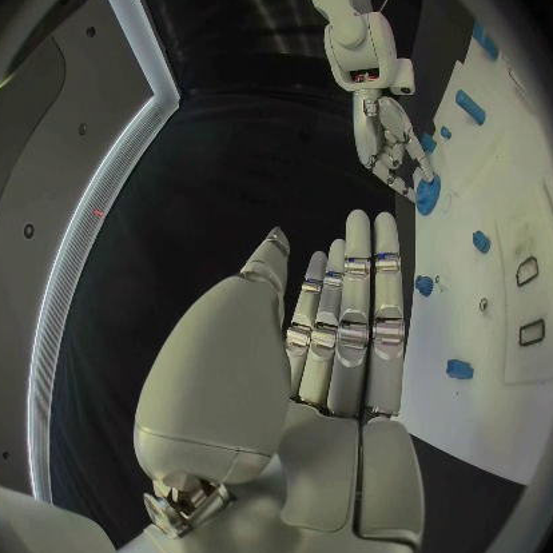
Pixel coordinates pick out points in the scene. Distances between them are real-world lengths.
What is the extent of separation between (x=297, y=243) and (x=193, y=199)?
50.8cm

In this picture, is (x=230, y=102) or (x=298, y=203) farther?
(x=230, y=102)

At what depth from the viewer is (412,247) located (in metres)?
0.27

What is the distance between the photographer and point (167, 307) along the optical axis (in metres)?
0.60

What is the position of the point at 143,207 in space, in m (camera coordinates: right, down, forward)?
(-0.705, -0.312, 0.782)

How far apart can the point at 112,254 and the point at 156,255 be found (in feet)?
1.15

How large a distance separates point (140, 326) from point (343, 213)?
0.89 metres

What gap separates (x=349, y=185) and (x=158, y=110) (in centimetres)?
146.4

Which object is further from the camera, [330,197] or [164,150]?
[164,150]

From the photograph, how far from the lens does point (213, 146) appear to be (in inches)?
34.56

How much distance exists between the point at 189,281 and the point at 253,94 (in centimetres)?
117.4

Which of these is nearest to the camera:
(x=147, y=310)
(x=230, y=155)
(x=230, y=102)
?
(x=147, y=310)

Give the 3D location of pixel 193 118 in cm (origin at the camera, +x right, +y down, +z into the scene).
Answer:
(-57.8, -93.3, 103.6)

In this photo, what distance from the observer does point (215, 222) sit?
700 mm

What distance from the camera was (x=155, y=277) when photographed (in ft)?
2.11

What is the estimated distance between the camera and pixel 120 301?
0.62 metres

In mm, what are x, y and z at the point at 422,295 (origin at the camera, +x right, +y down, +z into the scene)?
(210, 18, 211)

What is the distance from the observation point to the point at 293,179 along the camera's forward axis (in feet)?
2.44

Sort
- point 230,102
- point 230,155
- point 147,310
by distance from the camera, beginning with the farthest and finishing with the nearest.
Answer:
point 230,102 > point 230,155 > point 147,310

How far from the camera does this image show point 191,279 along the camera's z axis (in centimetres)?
62.7

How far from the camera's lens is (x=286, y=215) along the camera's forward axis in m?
0.69

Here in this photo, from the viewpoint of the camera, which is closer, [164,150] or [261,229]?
[261,229]

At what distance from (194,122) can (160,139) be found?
0.27 metres
